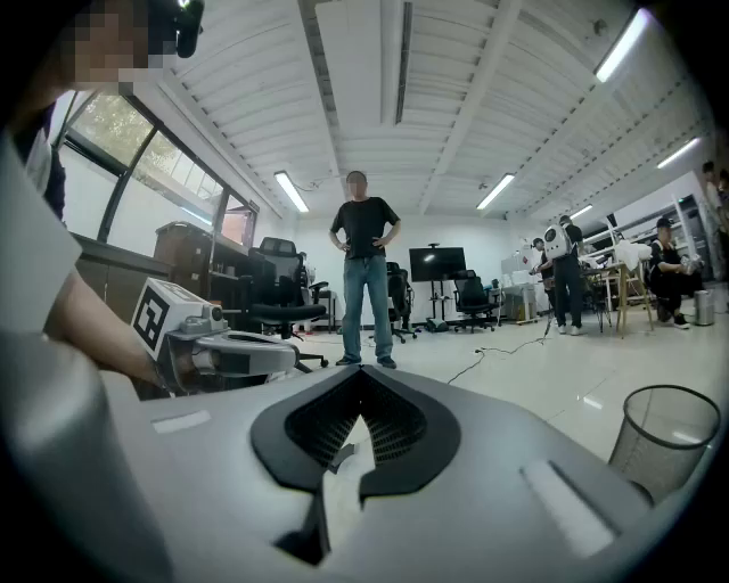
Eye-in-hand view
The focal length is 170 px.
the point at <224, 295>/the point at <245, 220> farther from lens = The point at <245, 220>
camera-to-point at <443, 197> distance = 3.53 meters
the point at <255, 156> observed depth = 2.15 meters
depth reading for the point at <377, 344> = 1.45 meters
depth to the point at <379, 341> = 1.43 meters
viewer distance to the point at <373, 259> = 1.45 meters
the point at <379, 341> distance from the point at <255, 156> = 3.32 meters
